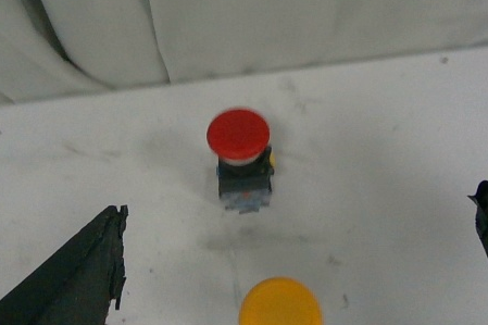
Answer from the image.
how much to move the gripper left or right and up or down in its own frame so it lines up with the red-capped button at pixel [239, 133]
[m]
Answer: left 0.014 metres, then down 0.073 metres
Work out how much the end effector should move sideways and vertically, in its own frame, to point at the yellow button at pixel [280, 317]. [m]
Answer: right 0.006 metres, then down 0.107 metres
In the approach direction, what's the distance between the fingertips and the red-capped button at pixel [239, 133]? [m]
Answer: ~0.144 metres
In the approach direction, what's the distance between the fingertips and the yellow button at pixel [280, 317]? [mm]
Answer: ~45 millimetres
